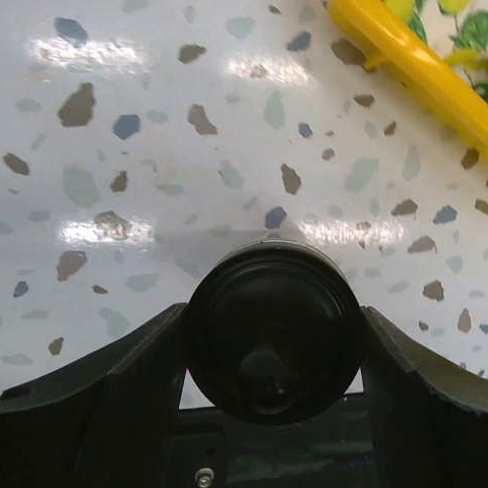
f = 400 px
Depth reading at the black-lidded jar? -> 12.6 centimeters
Would the black-lidded jar go between two walls 10 centimeters apart? (yes/no) -> yes
